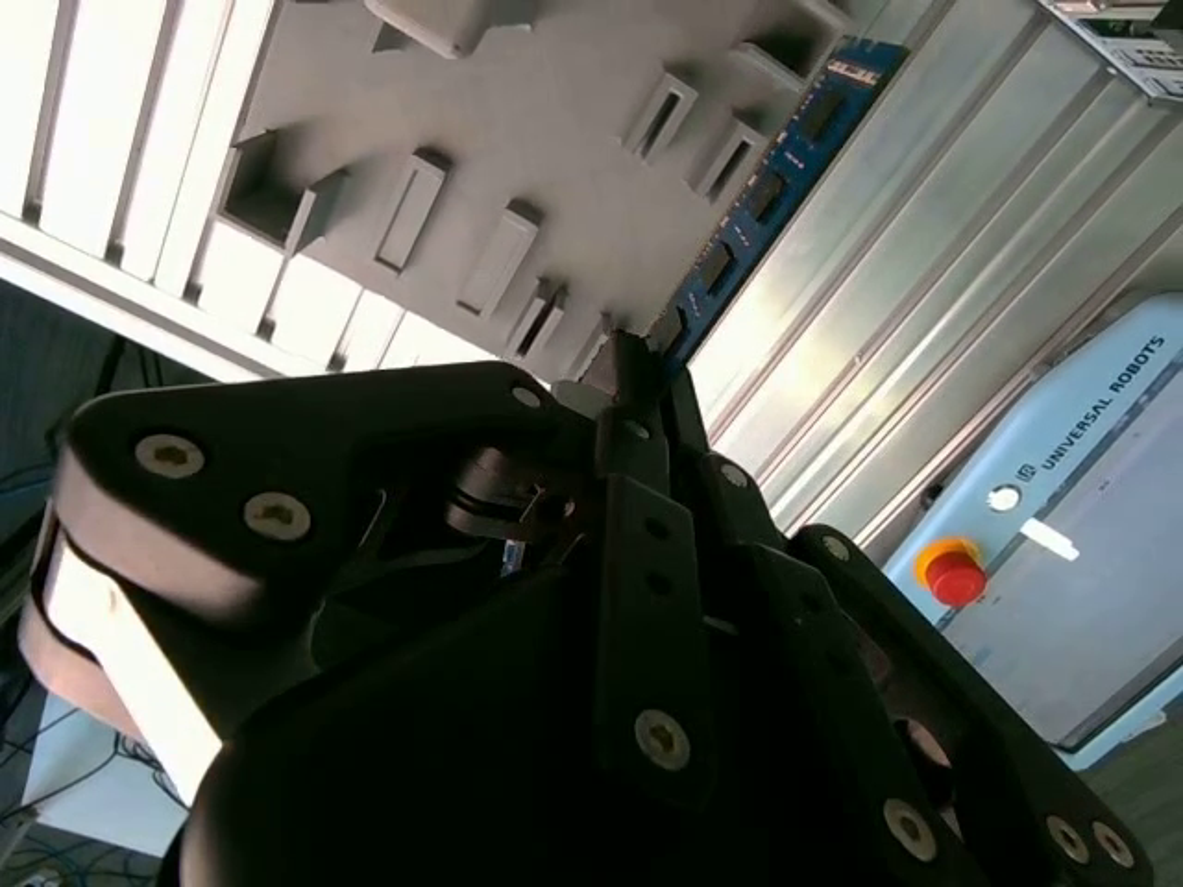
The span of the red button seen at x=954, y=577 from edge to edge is 3 cm.
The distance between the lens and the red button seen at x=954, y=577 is 38 cm.
